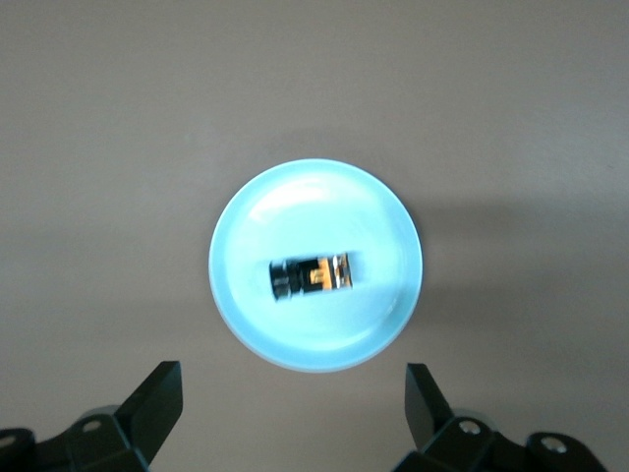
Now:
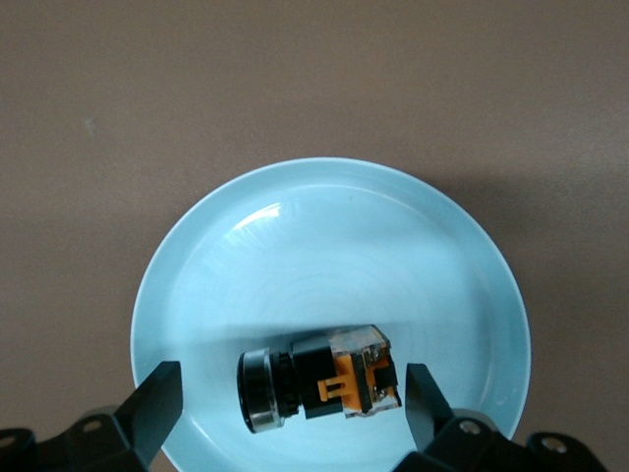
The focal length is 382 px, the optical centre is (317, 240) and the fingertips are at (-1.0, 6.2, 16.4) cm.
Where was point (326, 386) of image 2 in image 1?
[314, 275]
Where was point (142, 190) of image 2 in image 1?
[215, 174]
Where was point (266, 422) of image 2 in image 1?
[283, 294]
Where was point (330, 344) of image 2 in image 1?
[317, 255]
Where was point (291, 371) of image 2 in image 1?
[296, 270]
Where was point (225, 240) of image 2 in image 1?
[262, 203]
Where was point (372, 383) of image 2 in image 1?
[338, 274]
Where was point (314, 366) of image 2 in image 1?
[308, 266]
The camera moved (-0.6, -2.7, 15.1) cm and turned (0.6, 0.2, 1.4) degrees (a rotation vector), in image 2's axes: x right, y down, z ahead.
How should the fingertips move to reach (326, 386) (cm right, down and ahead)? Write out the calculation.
Match in image 1: (314, 275)
Lens distortion: small
With the camera's turn undone = (314, 275) rotated by (-0.6, -0.2, -1.4) degrees = (314, 279)
Parallax in y = 279 − 386 = -107 px
Pixels from centre = 279 − 240 = 39 px
Depth = (focal length × move down − pixels from centre × move ahead) ÷ parallax = (382 × (-2.7) − 39 × 15.1) ÷ (-107) = (-1031.4 − 588.9) ÷ (-107) = -1620.3 ÷ (-107) = 15.1 cm
Right of the camera = (x − centre x) × depth ÷ focal length = (326 − 317) × 15.1 ÷ 382 = 0.4 cm
Down from the camera = (y − centre y) × depth ÷ focal length = (386 − 240) × 15.1 ÷ 382 = 5.8 cm
Offset = (right, down, depth) − fingertips = (0.4, 5.8, 15.1) − (-1.0, 6.2, 16.4) = (1.4, -0.4, -1.3) cm
Between the fingers? yes
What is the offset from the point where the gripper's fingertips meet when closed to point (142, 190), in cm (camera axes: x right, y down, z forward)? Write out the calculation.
Match in image 1: (215, 174)
Lens distortion: small
With the camera's turn undone = (215, 174) rotated by (-0.6, -0.2, -1.4) degrees = (212, 181)
Parallax in x = 212 − 142 = 70 px
Pixels from centre = 212 − 317 = -105 px
Depth = (focal length × move right − pixels from centre × move ahead) ÷ parallax = (382 × (-0.6) − (-105) × 15.1) ÷ 70 = (-229.2 − (-1585.5)) ÷ 70 = 1356.3 ÷ 70 = 19.4 cm
Right of the camera = (x − centre x) × depth ÷ focal length = (142 − 317) × 19.4 ÷ 382 = -8.9 cm
Down from the camera = (y − centre y) × depth ÷ focal length = (190 − 240) × 19.4 ÷ 382 = -2.5 cm
Offset = (right, down, depth) − fingertips = (-8.9, -2.5, 19.4) − (-1.0, 6.2, 16.4) = (-7.9, -8.7, 3.0) cm
Between the fingers? no
